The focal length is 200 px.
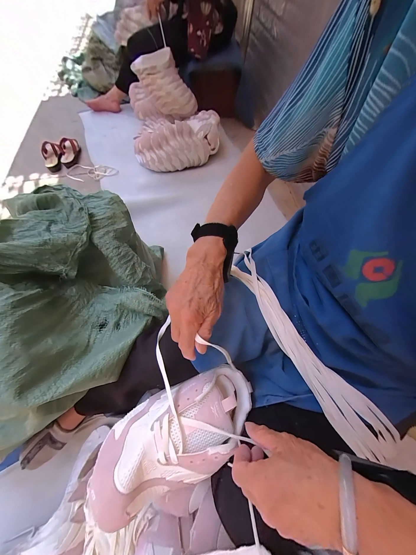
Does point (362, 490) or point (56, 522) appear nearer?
point (362, 490)

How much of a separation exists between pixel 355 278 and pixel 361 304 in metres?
0.033

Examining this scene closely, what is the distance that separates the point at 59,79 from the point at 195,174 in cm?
189.7

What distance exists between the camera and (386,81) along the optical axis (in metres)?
0.164

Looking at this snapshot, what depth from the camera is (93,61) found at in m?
1.514

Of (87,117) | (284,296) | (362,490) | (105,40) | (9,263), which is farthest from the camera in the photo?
(105,40)

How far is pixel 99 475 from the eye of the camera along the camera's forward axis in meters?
0.254

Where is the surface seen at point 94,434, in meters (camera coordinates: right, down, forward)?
(-0.321, 0.444, 0.563)

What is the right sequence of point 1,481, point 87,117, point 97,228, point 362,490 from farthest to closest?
point 87,117
point 1,481
point 97,228
point 362,490

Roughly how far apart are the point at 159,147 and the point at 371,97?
98.2cm

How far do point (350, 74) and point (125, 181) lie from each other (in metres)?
1.100

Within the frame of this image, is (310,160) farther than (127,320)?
No

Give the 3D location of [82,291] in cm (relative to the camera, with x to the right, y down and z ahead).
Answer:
(-29.2, 3.2, 46.3)

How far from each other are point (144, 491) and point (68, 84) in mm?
2752

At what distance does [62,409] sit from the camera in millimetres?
333

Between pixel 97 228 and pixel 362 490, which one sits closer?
pixel 362 490

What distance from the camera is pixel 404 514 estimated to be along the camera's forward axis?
0.146 meters

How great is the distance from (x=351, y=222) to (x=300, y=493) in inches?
10.28

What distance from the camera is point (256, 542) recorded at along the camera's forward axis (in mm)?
223

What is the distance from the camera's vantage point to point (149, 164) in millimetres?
1067

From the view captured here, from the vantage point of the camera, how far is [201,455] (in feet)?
0.851

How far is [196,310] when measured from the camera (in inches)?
9.58

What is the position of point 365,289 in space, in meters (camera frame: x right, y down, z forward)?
(0.176, 0.013, 0.223)
